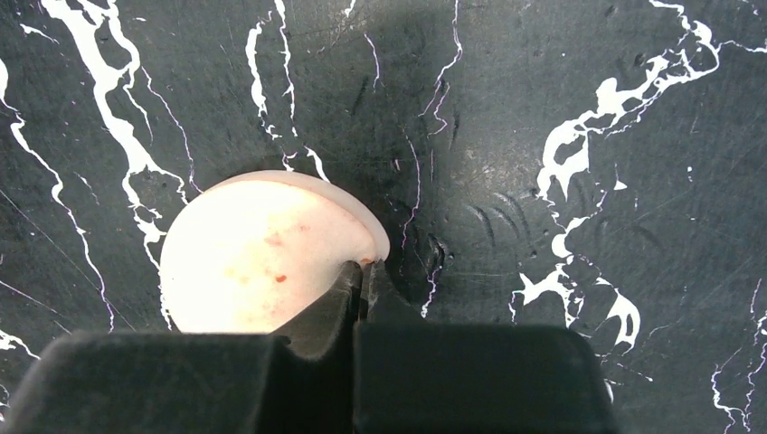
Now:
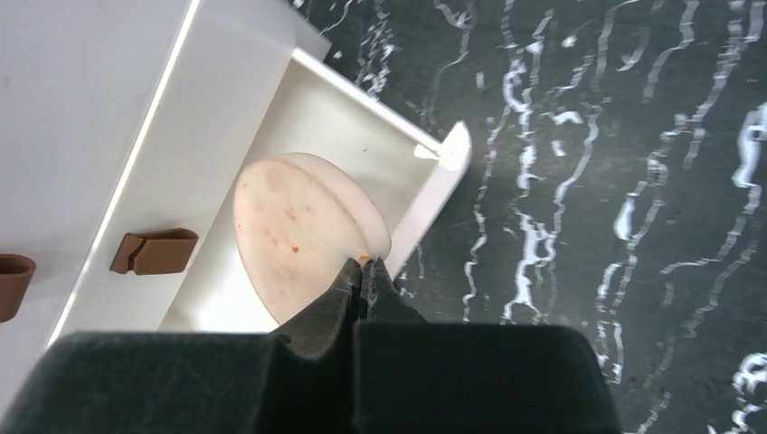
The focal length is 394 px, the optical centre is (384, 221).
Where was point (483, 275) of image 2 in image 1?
[52, 141]
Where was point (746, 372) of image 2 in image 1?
[552, 165]
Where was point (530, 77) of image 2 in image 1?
out of view
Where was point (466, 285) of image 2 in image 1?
[39, 170]
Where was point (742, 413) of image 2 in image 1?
[561, 237]
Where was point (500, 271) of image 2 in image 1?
[73, 123]
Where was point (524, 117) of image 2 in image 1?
out of view
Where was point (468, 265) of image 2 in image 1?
[17, 131]
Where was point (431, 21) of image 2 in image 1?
out of view
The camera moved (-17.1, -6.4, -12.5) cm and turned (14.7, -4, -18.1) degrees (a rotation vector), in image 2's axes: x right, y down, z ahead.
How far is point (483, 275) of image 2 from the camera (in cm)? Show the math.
Match in image 1: (52, 141)
Lens distortion: small
Corrected for the turn = (52, 141) rotated by (-14.7, 4, 18.1) degrees = (132, 158)
Shift in x = 132 - 483 = -351 px
Pixels from centre = 132 - 384 = -252 px
Depth = (focal length * move right - pixels from centre * move ahead) / shift = (394 * (-17.1) - (-252) * (-12.5)) / (-351) = (-6737.4 - 3150) / (-351) = -9887.4 / (-351) = 28.2 cm
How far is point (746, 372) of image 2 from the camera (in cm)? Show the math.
Match in image 1: (552, 165)
Lens distortion: small
Corrected for the turn = (552, 165) rotated by (-14.7, 4, 18.1) degrees = (581, 327)
Shift in x = 581 - 746 = -165 px
Pixels from centre = 581 - 384 = 197 px
Depth = (focal length * move right - pixels from centre * move ahead) / shift = (394 * (-17.1) - 197 * (-12.5)) / (-165) = (-6737.4 - (-2462.5)) / (-165) = -4274.9 / (-165) = 25.9 cm
